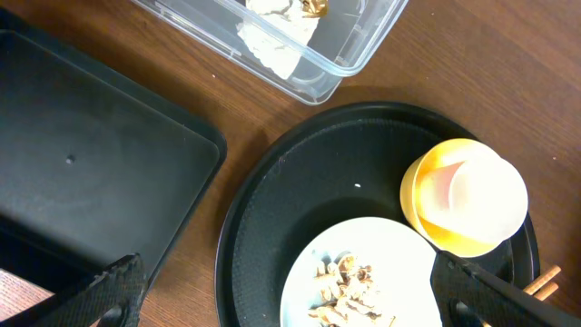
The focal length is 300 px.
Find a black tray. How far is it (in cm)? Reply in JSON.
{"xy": [356, 145], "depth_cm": 33.4}
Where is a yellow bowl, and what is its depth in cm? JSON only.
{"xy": [455, 150], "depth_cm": 30.4}
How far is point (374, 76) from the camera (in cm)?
35.2
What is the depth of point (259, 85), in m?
0.326
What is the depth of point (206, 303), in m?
0.296
